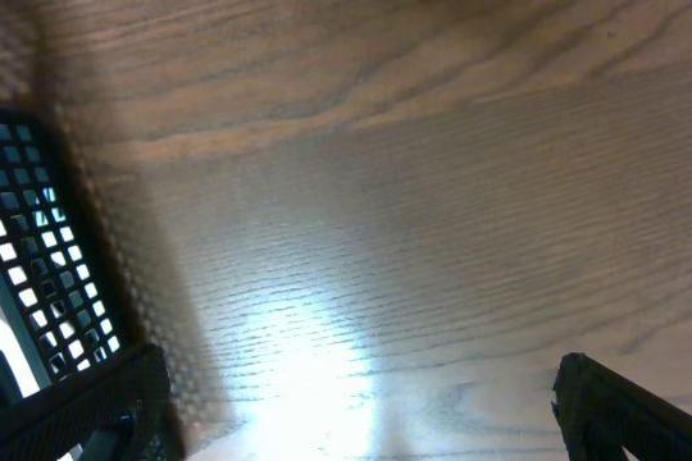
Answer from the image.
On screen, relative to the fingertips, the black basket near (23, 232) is higher.
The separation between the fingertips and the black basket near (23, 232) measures 21 cm.
